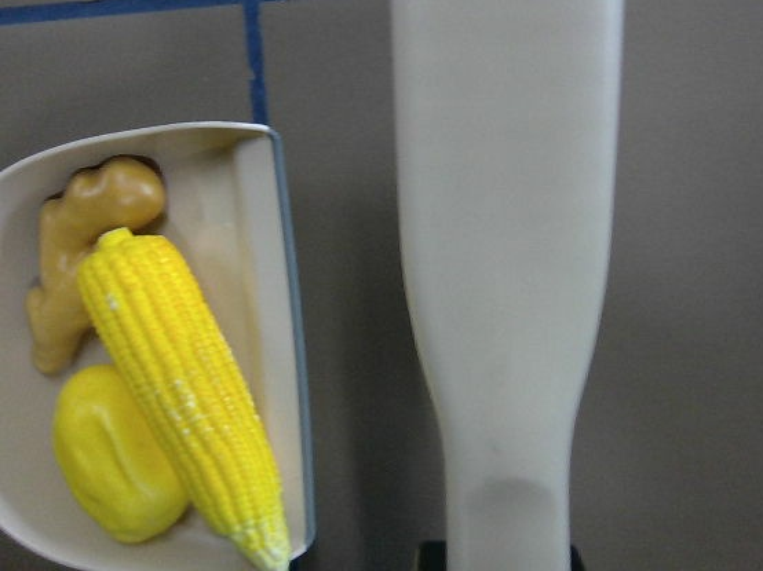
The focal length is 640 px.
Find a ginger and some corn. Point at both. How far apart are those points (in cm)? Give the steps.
Ginger: pixel (120, 193), depth ≈ 34.0 cm
Corn: pixel (157, 329), depth ≈ 31.8 cm
Offset across the image ≈ 7.6 cm
Depth offset = 34.0 - 31.8 = 2.2 cm
Distance = √(offset across the image² + depth offset²) = √(7.6² + 2.2²) = 7.9 cm
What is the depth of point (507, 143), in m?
0.133
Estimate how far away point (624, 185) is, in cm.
36.5
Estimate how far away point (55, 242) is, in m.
0.349
